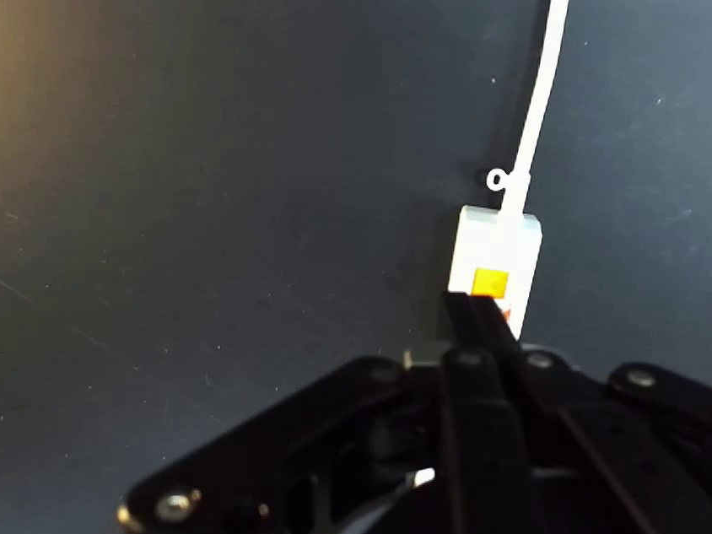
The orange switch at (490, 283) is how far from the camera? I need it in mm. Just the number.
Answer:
388
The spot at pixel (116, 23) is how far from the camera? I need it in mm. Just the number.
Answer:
414
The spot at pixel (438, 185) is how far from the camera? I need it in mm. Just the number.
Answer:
413
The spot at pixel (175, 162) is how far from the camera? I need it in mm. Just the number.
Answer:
441
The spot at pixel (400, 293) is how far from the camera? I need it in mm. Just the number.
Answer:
445
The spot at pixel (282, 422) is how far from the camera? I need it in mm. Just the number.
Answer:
104
